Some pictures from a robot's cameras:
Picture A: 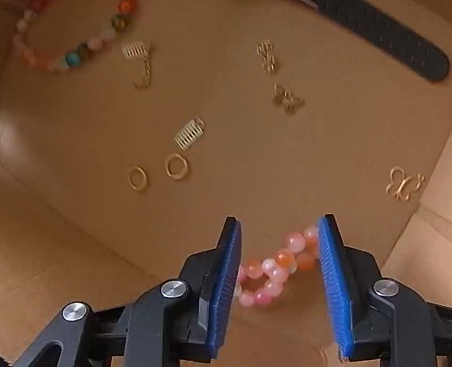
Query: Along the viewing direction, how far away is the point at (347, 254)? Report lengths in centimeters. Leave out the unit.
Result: 9.1
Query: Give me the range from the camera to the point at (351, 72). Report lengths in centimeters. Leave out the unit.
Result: 16.7
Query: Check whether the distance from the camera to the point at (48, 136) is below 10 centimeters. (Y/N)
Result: N
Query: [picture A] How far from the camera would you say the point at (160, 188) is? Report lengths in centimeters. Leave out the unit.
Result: 20.1
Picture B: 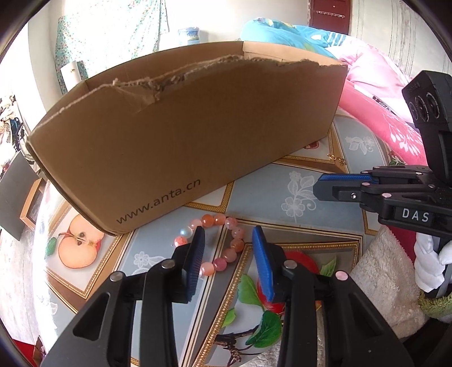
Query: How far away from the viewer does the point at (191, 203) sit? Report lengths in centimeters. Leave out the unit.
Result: 15.5
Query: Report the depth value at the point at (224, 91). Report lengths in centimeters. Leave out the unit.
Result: 9.3
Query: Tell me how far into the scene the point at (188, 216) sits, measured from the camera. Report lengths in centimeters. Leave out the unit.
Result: 14.7
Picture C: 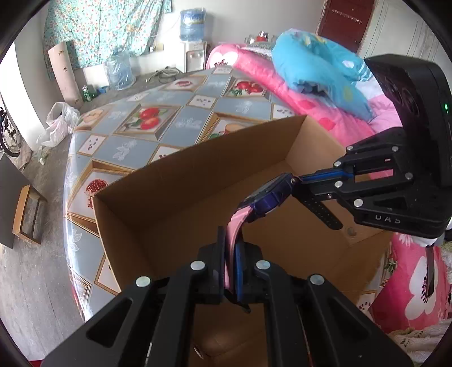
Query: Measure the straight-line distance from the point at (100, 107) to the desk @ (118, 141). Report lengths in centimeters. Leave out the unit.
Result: 21.9
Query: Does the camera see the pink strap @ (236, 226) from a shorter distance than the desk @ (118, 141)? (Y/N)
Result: Y
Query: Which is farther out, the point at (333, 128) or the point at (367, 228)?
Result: point at (333, 128)
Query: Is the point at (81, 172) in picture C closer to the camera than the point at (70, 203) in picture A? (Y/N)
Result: N
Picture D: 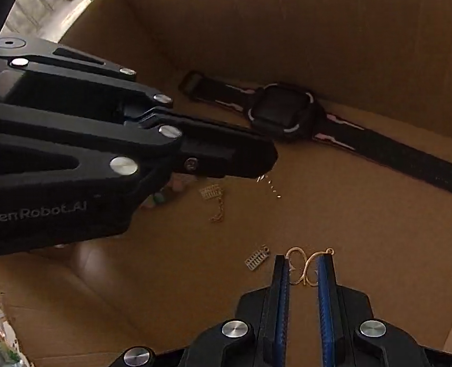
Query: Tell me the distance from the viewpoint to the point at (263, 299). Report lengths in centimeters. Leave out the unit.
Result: 9.4
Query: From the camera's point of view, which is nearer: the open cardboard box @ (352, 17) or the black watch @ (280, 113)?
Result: open cardboard box
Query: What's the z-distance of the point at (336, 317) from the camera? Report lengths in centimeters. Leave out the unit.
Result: 8.1
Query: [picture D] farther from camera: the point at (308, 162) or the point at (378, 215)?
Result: point at (308, 162)
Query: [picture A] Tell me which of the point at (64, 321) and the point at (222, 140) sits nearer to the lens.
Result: point at (64, 321)
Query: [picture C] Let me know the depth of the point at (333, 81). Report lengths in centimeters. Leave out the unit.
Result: 35.8
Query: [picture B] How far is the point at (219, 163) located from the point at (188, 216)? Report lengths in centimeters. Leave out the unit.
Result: 5.3
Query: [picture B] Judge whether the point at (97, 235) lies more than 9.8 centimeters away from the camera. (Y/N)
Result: Y
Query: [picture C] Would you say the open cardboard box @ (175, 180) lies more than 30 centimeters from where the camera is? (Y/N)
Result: N
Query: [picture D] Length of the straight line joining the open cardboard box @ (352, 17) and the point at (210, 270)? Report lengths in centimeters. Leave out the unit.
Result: 18.4
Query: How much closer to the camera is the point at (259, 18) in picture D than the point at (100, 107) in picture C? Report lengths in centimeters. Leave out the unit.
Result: 18.3
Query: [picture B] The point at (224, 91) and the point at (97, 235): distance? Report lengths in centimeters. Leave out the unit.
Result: 16.6
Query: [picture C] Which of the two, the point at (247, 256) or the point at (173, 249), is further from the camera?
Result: point at (173, 249)
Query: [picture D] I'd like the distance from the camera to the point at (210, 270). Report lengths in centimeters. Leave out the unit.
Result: 21.9
